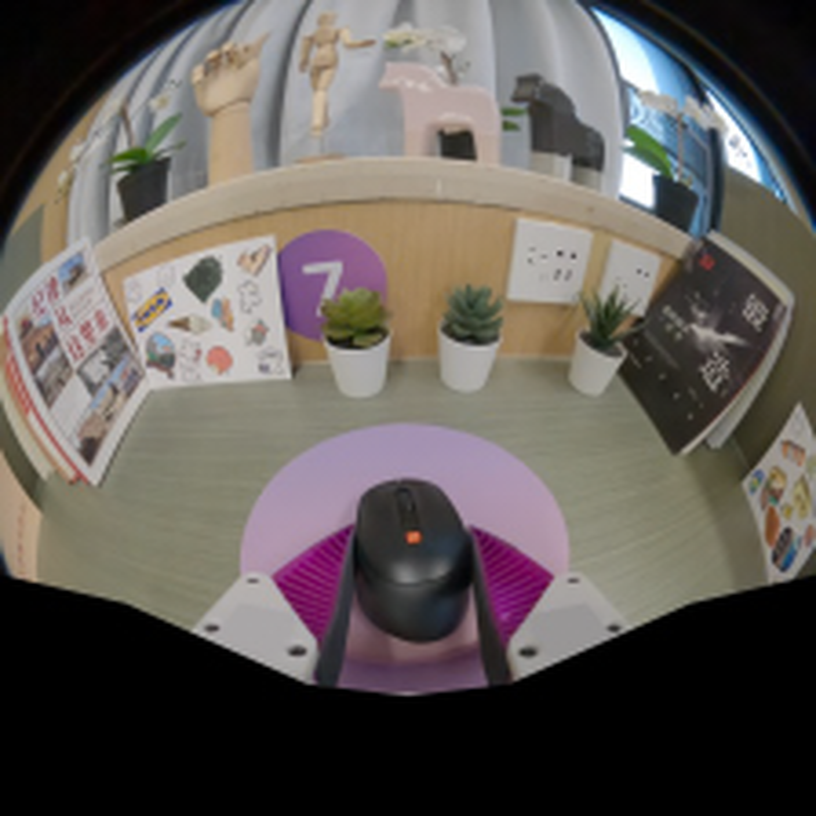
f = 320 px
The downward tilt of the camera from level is 44 degrees.
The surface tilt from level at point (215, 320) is 80 degrees.
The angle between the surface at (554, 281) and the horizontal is 87 degrees.
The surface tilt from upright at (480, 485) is 89 degrees.
